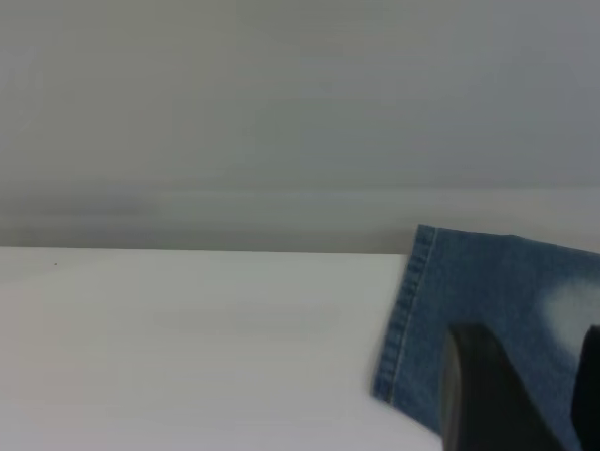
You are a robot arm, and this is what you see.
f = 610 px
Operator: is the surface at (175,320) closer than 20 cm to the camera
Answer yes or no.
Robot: No
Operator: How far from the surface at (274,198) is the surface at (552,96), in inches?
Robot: 10.6 in
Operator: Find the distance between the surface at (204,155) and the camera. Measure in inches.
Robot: 22.5 in
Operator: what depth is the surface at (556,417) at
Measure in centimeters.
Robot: 48.6 cm
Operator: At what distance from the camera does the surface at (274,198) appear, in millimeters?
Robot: 614 mm
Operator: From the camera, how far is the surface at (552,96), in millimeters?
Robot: 525 mm
